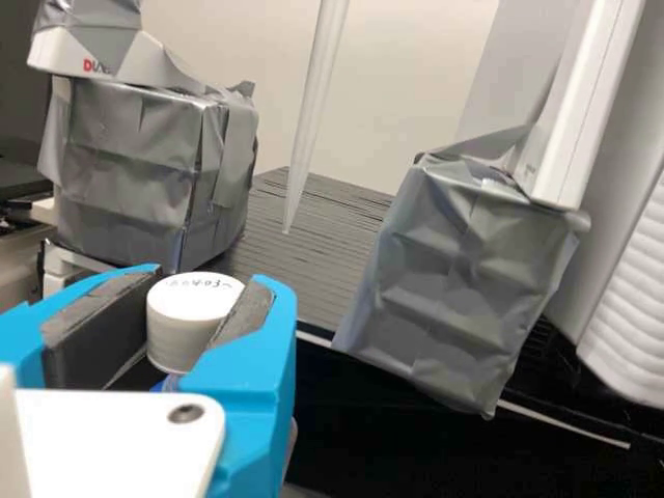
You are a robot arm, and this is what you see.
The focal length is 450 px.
how far away is the spot at pixel (x=629, y=189) from the camera in this shot
(A) 5 inches
(B) 9 inches
Answer:
B
How far are the spot at pixel (x=571, y=60) and the spot at pixel (x=629, y=189) from each other?
(A) 3 inches
(B) 1 inch
Answer:
A
How much more depth does the spot at pixel (x=98, y=135) have than the spot at pixel (x=601, y=93)?
(A) 24 inches
(B) 12 inches
(C) 6 inches
(D) 3 inches
Answer:
D
Give me the range from the camera to the spot at pixel (x=103, y=157).
(A) 5 inches
(B) 11 inches
Answer:
B
Camera distance of the spot at pixel (x=129, y=136)?
(A) 11 inches
(B) 7 inches
Answer:
A
How far does the spot at pixel (x=571, y=60) lie from the point of view of this shot?
(A) 59 inches
(B) 8 inches
(C) 30 inches
(D) 16 inches
Answer:
B
please estimate depth for the spot at pixel (x=602, y=377)
(A) 31 inches
(B) 4 inches
(C) 8 inches
(D) 16 inches
Answer:
C
